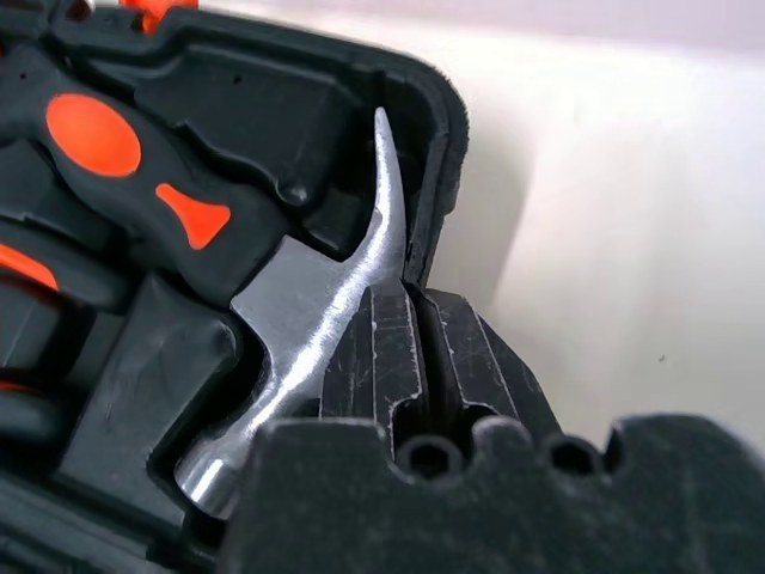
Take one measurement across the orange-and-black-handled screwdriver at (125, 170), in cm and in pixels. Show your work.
Actual span ≈ 3.1 cm
Edges: (94, 209), (159, 128)
Span in the image = √((159 - 94)² + (209 - 128)²) = 104 px
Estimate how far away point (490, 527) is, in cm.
5.0
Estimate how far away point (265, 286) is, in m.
0.122
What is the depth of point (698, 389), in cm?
12.6
